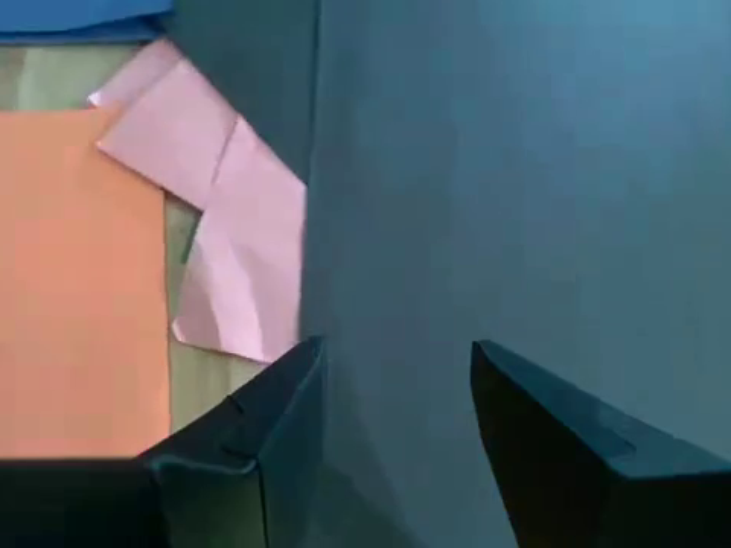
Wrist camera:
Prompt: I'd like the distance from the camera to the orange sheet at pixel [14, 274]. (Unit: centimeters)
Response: Approximately 16.1 cm.

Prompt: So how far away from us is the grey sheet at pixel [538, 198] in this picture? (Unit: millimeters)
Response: It's roughly 209 mm from the lens.

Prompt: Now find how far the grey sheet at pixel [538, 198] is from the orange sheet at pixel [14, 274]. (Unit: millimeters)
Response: approx 199 mm

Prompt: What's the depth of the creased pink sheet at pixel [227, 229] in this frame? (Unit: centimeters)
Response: 18.0 cm from the camera.

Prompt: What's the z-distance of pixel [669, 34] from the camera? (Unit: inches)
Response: About 10.3 in.

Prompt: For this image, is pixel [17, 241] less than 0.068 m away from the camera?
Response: No.

